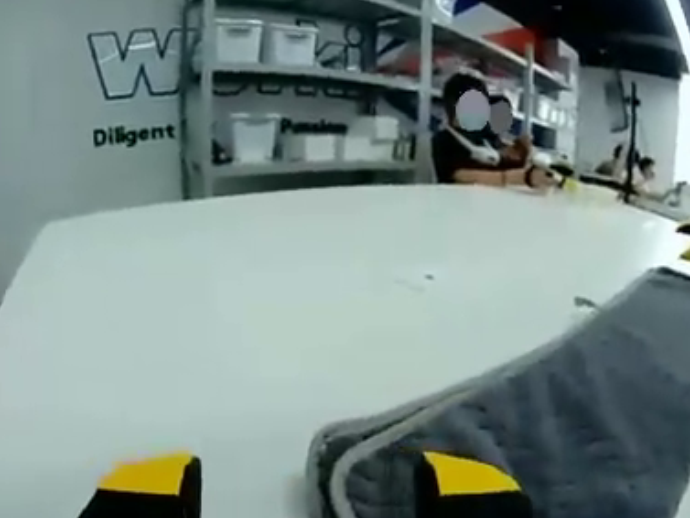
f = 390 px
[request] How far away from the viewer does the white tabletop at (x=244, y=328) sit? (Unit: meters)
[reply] about 0.318 m
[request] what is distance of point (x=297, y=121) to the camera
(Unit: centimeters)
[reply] about 272.8 cm
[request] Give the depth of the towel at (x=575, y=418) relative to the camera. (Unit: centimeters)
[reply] about 20.4 cm
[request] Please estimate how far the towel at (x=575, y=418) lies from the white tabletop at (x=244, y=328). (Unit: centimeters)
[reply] about 26.7 cm
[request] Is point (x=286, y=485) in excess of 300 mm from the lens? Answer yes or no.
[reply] no
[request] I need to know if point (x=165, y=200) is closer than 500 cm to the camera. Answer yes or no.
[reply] yes
